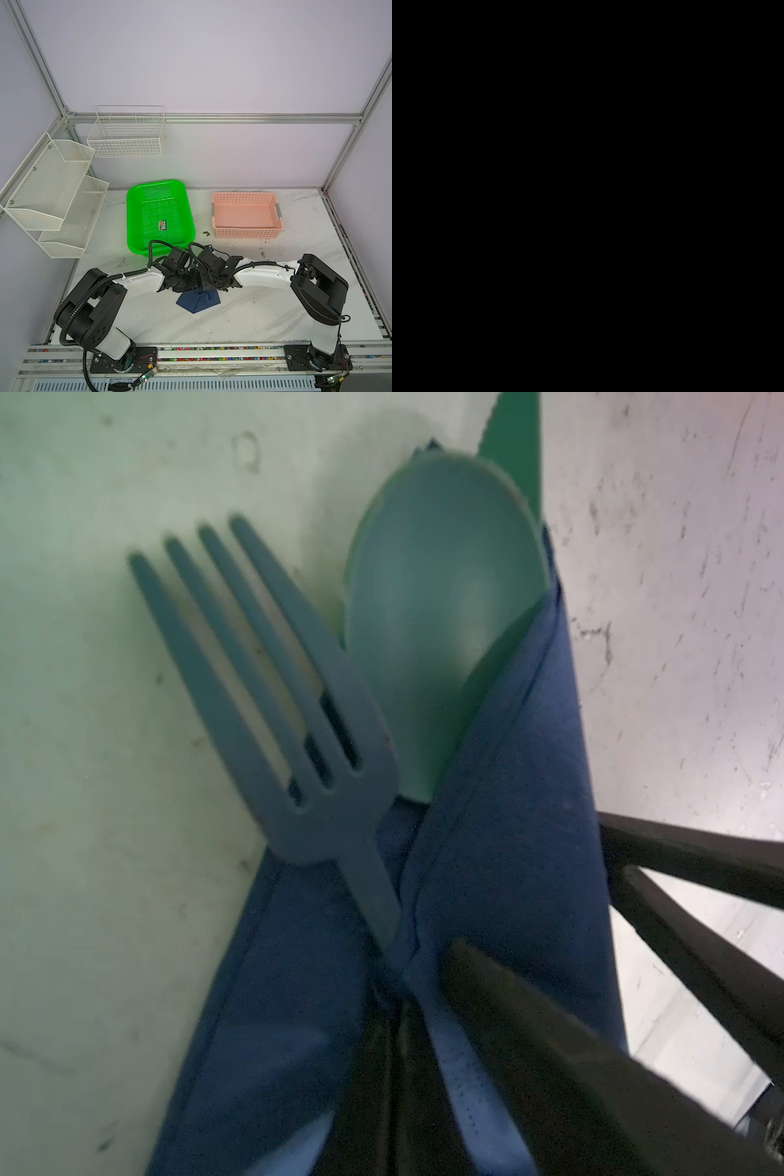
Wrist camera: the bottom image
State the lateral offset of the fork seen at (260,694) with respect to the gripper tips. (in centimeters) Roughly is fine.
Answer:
left by 2 cm
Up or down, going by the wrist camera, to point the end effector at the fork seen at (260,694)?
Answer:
up
